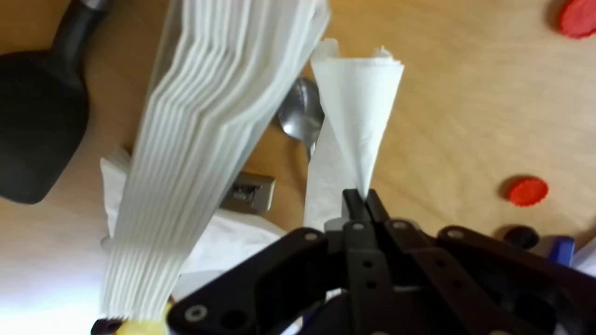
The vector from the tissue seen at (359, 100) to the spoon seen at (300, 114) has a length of 10.3 centimeters.
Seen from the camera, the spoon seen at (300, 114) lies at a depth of 25.2 centimeters.
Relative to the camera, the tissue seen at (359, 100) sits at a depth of 15.3 centimeters.
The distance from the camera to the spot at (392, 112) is 27.7 centimeters.
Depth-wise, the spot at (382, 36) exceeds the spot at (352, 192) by 8.3 centimeters.
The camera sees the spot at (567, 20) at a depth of 22.7 centimeters.
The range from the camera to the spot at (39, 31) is 24.7 centimeters.
